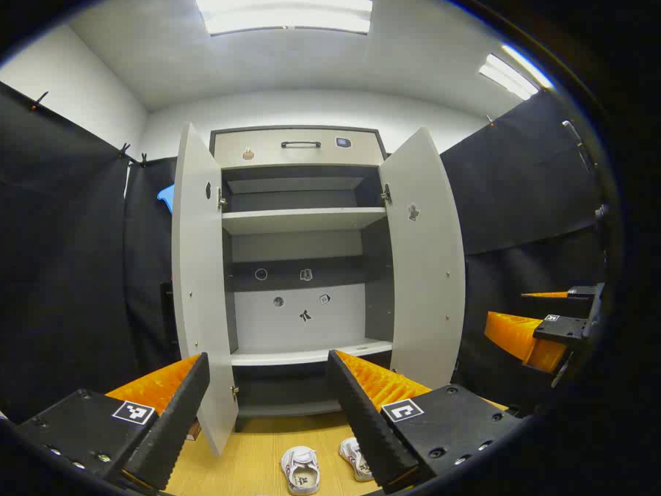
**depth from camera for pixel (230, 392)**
Depth: 461 millimeters.

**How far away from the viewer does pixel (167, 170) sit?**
Estimated at 949 millimeters.

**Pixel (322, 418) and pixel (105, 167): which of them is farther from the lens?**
It's pixel (105, 167).

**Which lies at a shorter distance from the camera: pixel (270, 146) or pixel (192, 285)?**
Pixel (192, 285) is the nearer one.

